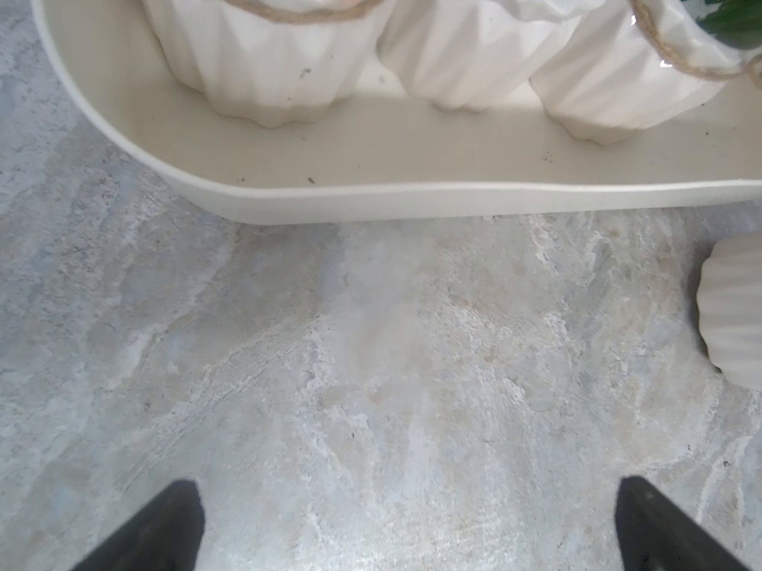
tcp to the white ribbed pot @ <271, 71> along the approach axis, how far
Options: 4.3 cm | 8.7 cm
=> 8.7 cm
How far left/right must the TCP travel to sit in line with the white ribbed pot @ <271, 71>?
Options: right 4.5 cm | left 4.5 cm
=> left 4.5 cm
